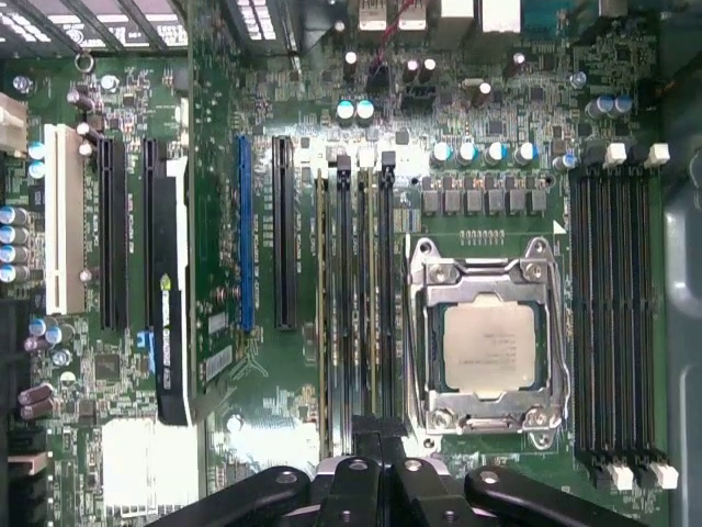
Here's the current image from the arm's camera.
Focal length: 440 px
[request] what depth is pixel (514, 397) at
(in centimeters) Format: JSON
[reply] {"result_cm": 20}
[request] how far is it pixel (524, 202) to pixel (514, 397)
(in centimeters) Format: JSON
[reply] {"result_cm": 9}
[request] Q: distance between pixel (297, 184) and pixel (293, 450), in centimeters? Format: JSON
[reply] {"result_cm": 13}
